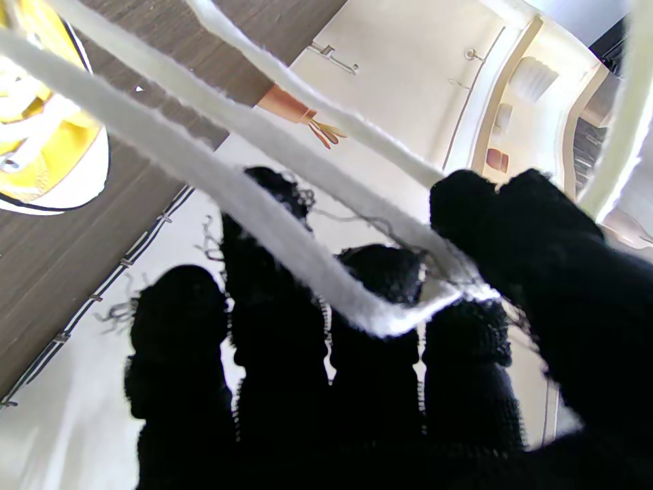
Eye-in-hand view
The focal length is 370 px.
### Tell me how far into the scene the point at (505, 77) sits, measured from the camera.
A) 49 cm
B) 75 cm
C) 31 cm
B

### Depth estimate for the point at (498, 329), please.
A) 7 cm
B) 10 cm
B

### I'm checking: the point at (567, 297) further than 3 cm from the camera?
A) No
B) Yes
B

### From this vantage point, how far off is the point at (194, 32)?
A) 17 cm
B) 34 cm
C) 8 cm
D) 68 cm
B

### I want to know how far the point at (90, 149) is from the camera.
A) 44 cm
B) 30 cm
C) 20 cm
C

### Measure the point at (194, 32) to the point at (567, 297), straight line.
A) 23 cm
B) 37 cm
B

### I'd like the distance from the camera to the point at (462, 290).
A) 10 cm
B) 19 cm
C) 37 cm
D) 5 cm
A

### Distance of the point at (466, 321) from the lens?
A) 16 cm
B) 10 cm
C) 24 cm
B

